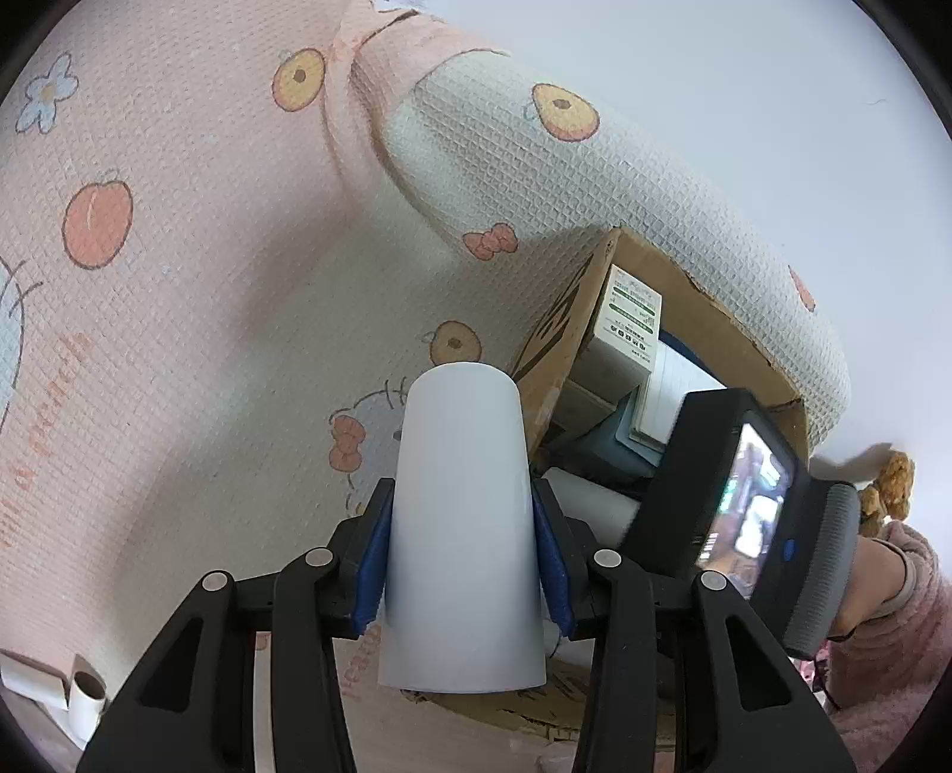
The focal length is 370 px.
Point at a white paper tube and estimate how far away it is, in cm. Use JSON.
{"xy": [461, 597], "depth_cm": 8.3}
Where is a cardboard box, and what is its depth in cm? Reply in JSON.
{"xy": [692, 315], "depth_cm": 24.2}
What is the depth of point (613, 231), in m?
0.23
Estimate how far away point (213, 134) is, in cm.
17.5
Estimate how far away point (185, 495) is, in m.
0.24
